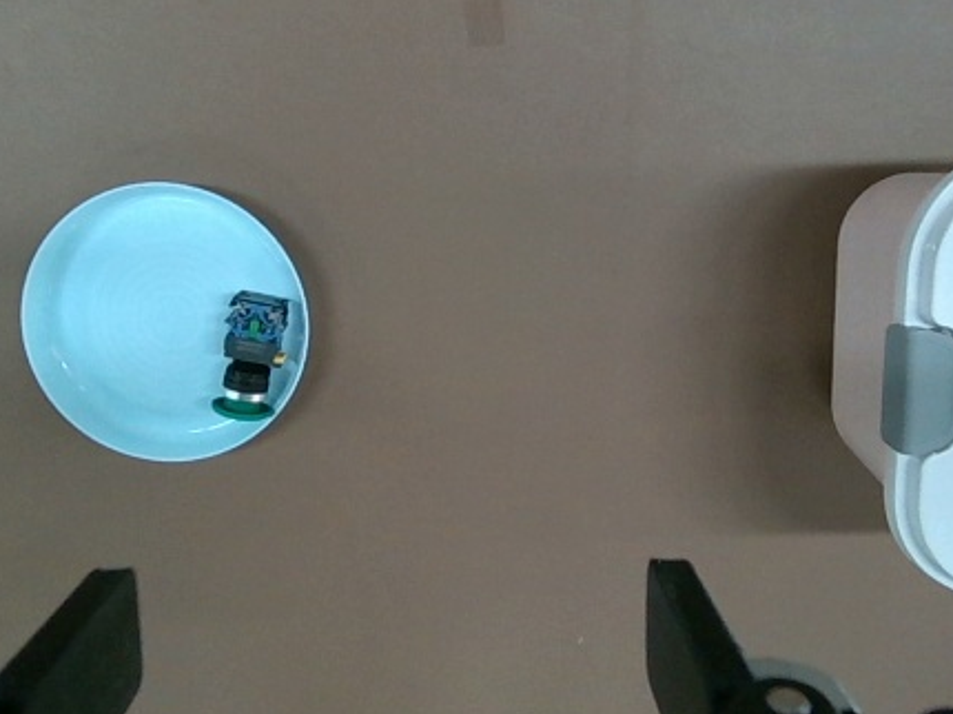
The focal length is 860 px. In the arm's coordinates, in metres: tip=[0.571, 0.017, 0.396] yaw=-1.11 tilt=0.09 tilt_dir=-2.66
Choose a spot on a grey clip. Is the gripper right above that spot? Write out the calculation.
Grey clip: pixel (920, 386)
Going straight down, the gripper lands at: (435, 241)
Error right in the image ≈ 0.240 m
Error up in the image ≈ -0.053 m
Image right, in the arm's axes = (cos(yaw), sin(yaw)) = (cos(-1.11), sin(-1.11)) = (0.445, -0.896)
Image up, in the arm's axes = (-sin(yaw), cos(yaw)) = (0.896, 0.445)
Move = error right × image right + error up × image up = 0.240 × (0.445, -0.896) + (-0.053) × (0.896, 0.445) = (0.059, -0.239) m
Target = tip + move = (0.571, 0.017) + (0.059, -0.239) = (0.630, -0.222) m
Length of the move = √(0.059² + (-0.239)²) = 0.246 m
Lined up (within 0.02 m)? 0.246 ≥ 0.02, so no
